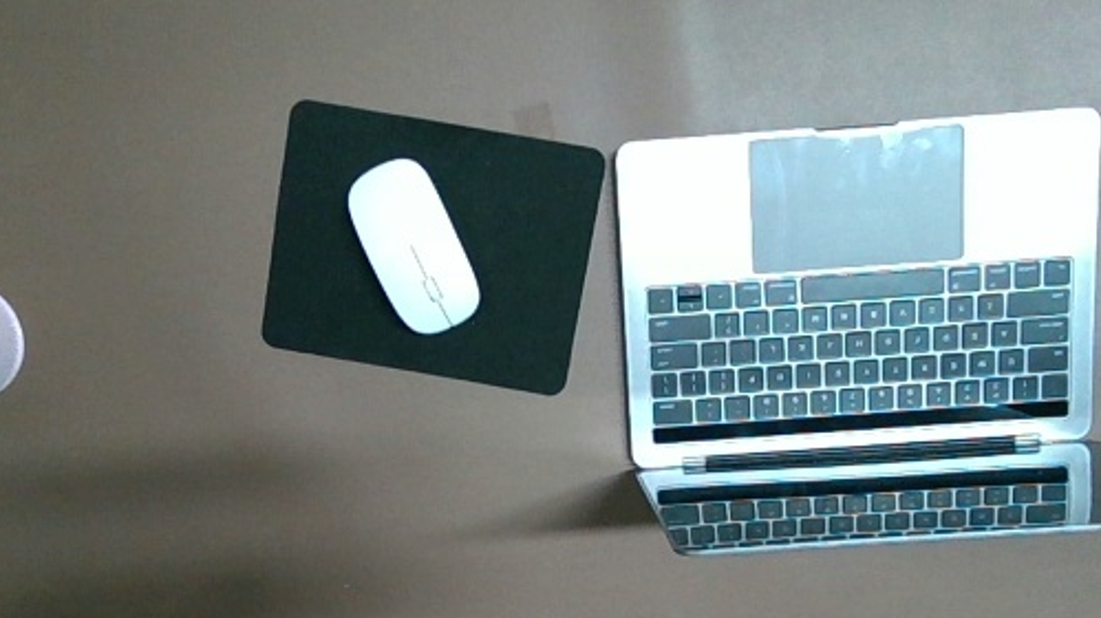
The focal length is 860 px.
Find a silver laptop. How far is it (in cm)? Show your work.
Pixel: (861, 301)
Edge pixels: (628, 348), (1093, 317)
Apparent size = √((1093 - 628)² + (348 - 317)²) = 466 px
Real size ≈ 30.1 cm
Depth = focal length × real size / apparent size = 860 × 30.1 / 466 = 55.5 cm
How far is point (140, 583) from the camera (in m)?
0.600
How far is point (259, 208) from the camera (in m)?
0.559
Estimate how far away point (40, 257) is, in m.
0.568
